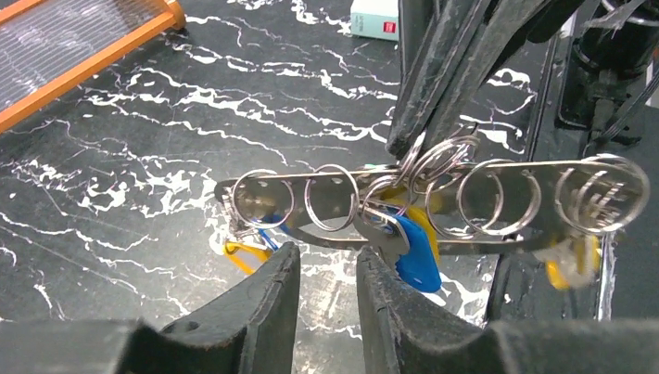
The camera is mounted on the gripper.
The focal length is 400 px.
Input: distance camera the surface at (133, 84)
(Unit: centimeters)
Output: 43.2
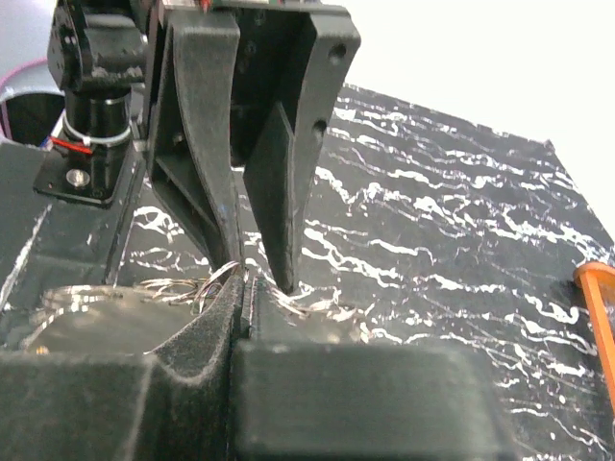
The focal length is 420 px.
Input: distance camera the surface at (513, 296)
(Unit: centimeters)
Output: 51.4
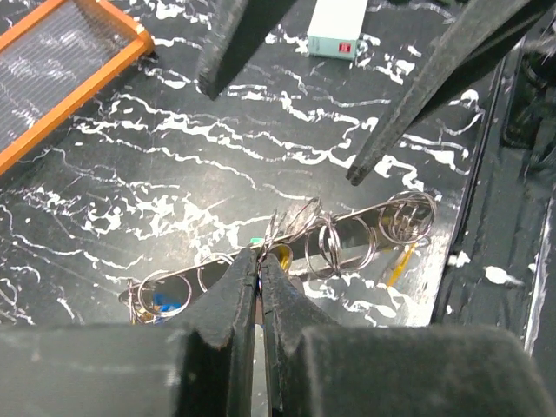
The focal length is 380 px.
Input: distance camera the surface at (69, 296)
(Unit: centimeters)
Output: 35.7
